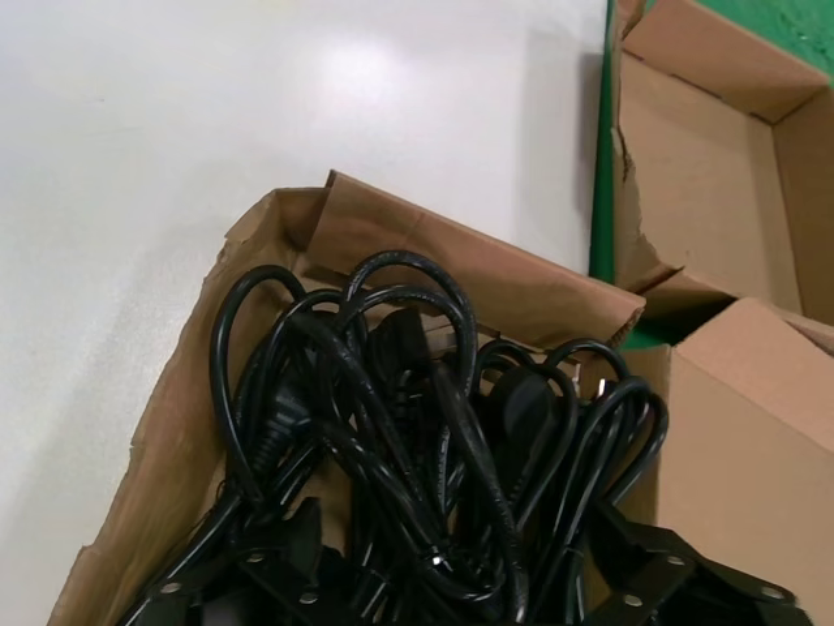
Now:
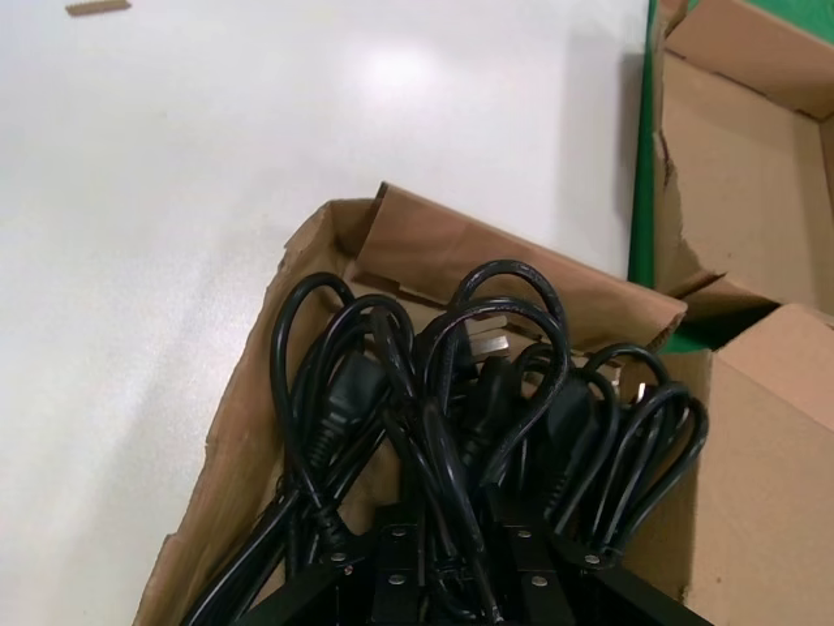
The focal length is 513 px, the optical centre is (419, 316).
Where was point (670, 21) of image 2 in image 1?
[627, 22]
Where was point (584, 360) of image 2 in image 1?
[543, 356]
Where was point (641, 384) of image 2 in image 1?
[602, 380]
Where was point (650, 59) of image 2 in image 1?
[609, 59]
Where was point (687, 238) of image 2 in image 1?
[645, 232]
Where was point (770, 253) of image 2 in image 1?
[727, 251]
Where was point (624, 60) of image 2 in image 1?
[584, 60]
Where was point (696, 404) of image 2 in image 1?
[656, 400]
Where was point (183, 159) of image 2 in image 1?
[120, 146]
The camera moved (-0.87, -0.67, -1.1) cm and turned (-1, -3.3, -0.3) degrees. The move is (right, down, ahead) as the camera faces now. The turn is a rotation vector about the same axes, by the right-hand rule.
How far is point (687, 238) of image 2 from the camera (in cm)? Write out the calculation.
Match in image 1: (645, 232)
Lens distortion: small
Corrected for the turn = (645, 232) rotated by (1, 3.3, 0.3) degrees = (682, 222)
Parallax in y = 222 - 238 = -16 px
Pixels from centre = 222 - 316 = -94 px
Depth = (focal length * move down - pixels from centre * move ahead) / parallax = (513 * (-0.67) - (-94) * (-1.1)) / (-16) = (-343.71 - 103.4) / (-16) = -447.11 / (-16) = 27.9 cm
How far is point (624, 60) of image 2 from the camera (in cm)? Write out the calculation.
Match in image 1: (584, 60)
Lens distortion: small
Corrected for the turn = (584, 60) rotated by (1, 3.3, 0.3) degrees = (620, 44)
Parallax in y = 44 - 60 = -16 px
Pixels from centre = 44 - 316 = -272 px
Depth = (focal length * move down - pixels from centre * move ahead) / parallax = (513 * (-0.67) - (-272) * (-1.1)) / (-16) = (-343.71 - 299.2) / (-16) = -642.91 / (-16) = 40.2 cm
